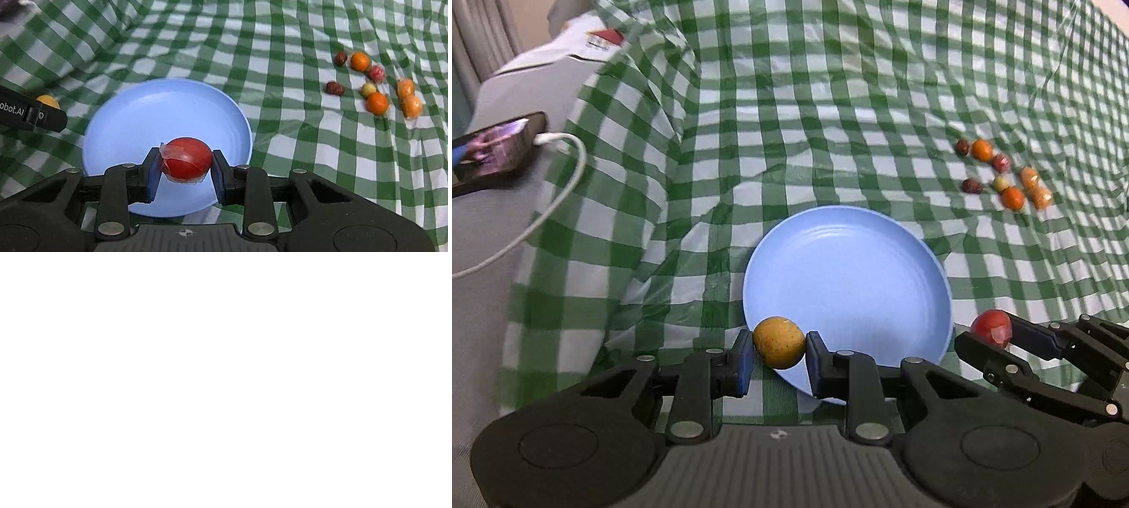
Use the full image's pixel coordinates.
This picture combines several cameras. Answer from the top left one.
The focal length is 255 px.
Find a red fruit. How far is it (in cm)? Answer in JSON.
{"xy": [186, 163], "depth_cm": 12.7}
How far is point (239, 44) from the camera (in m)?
0.452
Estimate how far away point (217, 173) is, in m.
0.110
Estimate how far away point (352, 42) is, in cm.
43.0
